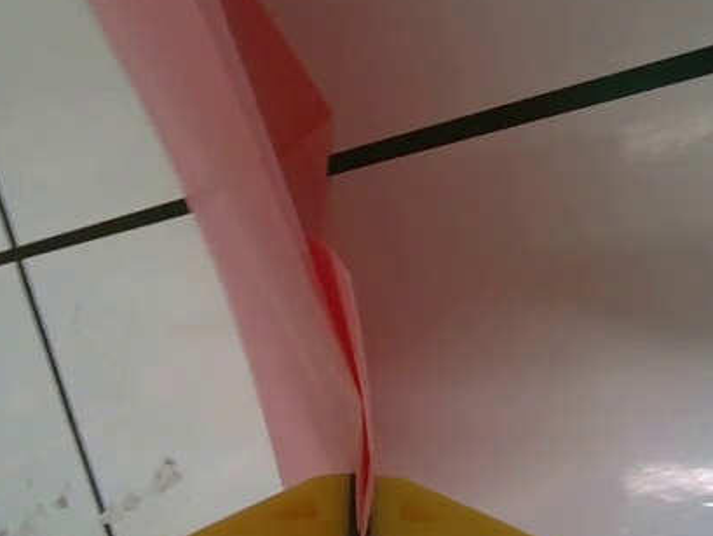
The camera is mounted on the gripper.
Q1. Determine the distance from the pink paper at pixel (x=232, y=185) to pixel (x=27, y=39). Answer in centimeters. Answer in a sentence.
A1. The distance of the pink paper at pixel (x=232, y=185) from pixel (x=27, y=39) is about 7.4 centimeters.

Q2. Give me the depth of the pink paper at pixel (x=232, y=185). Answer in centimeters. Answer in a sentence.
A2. The estimated depth of the pink paper at pixel (x=232, y=185) from the camera is 15.3 centimeters.

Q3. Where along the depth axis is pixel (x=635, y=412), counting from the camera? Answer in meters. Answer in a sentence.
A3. Seen from the camera, pixel (x=635, y=412) lies at a depth of 0.120 meters.

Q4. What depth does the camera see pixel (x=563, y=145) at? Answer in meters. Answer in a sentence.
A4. The depth of pixel (x=563, y=145) is 0.115 meters.

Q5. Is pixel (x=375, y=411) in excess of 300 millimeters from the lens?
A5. no

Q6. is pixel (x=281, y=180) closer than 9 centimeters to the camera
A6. no

